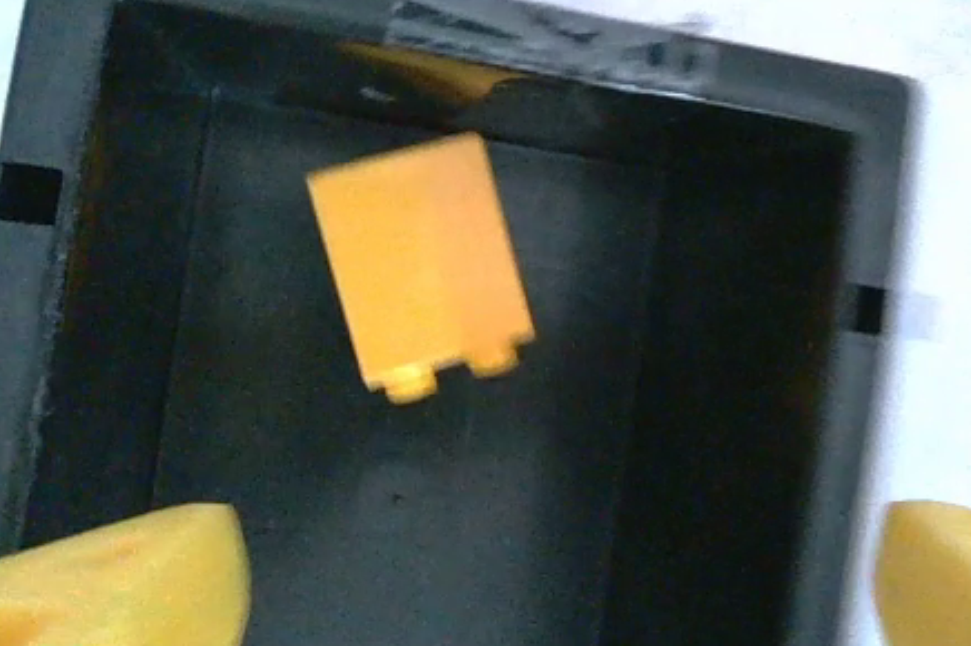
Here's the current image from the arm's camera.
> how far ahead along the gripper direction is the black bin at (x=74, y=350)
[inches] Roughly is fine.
The black bin at (x=74, y=350) is 1 in ahead.
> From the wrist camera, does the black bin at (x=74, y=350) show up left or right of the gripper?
left
